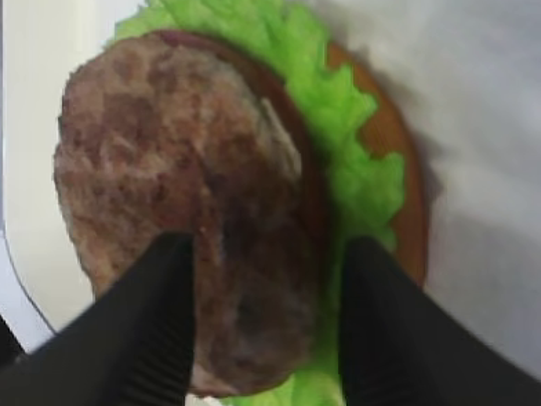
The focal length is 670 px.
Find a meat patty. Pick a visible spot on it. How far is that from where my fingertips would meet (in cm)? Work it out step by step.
Where the fingertips would meet: at (273, 270), depth ≈ 12.2 cm
Meat patty: at (181, 142), depth ≈ 13.8 cm
Forward = object depth − fingertip depth = 13.8 − 12.2 = 1.6 cm
Right of the fingertips ≈ -1.9 cm
Down from the fingertips ≈ -2.3 cm
Distance = √(forward² + right² + down²) = √(1.6² + (-1.9)² + (-2.3)²) = 3.4 cm
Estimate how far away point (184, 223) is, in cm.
14.9
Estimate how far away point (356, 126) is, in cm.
13.2
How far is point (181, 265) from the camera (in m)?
0.105
